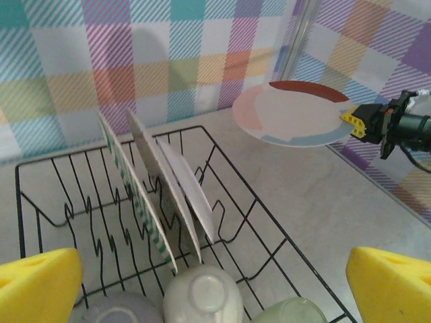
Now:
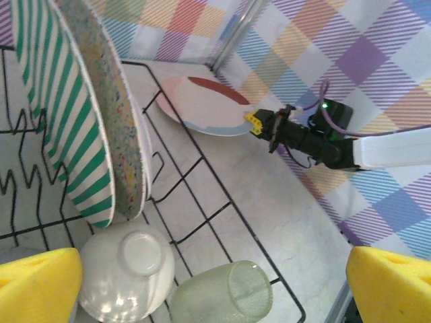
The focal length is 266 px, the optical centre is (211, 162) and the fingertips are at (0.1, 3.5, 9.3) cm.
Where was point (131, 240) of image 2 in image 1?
[197, 282]
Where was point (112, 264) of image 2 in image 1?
[185, 303]
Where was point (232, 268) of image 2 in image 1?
[282, 306]
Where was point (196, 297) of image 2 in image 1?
out of view
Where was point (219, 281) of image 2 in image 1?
[274, 318]
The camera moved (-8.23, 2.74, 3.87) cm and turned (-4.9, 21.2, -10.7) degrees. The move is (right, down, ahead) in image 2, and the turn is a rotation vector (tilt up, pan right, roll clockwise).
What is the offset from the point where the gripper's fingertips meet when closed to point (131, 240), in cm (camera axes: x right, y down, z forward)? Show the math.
In image 1: (197, 282)
Lens distortion: small
With the camera's turn undone = (197, 282) rotated by (4.9, -21.2, 10.7) degrees = (72, 252)
Parallax in x = 72 - 131 = -59 px
Pixels from centre = 72 - 211 = -139 px
Depth = (focal length * move right - pixels from centre * move ahead) / parallax = (266 * (-8.23) - (-139) * 3.87) / (-59) = (-2189.18 - (-537.93)) / (-59) = -1651.25 / (-59) = 28.0 cm
Right of the camera = (x - centre x) * depth / focal length = (131 - 211) * 28.0 / 266 = -8.4 cm
Down from the camera = (y - centre y) * depth / focal length = (240 - 162) * 28.0 / 266 = 8.2 cm
Offset = (right, down, depth) - fingertips = (-8.4, 8.2, 28.0) - (0.1, 3.5, 9.3) = (-8.5, 4.7, 18.7) cm
Between the fingers? no
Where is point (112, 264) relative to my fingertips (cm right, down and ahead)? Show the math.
In image 1: (185, 303)
Lens distortion: small
With the camera's turn undone = (185, 303) rotated by (4.9, -21.2, 10.7) degrees = (53, 274)
Parallax in x = 53 - 112 = -59 px
Pixels from centre = 53 - 211 = -158 px
Depth = (focal length * move right - pixels from centre * move ahead) / parallax = (266 * (-8.23) - (-158) * 3.87) / (-59) = (-2189.18 - (-611.46)) / (-59) = -1577.72 / (-59) = 26.7 cm
Right of the camera: about -10.1 cm
Down from the camera: about 10.4 cm
Offset = (right, down, depth) - fingertips = (-10.1, 10.4, 26.7) - (0.1, 3.5, 9.3) = (-10.2, 6.9, 17.4) cm
Between the fingers? no
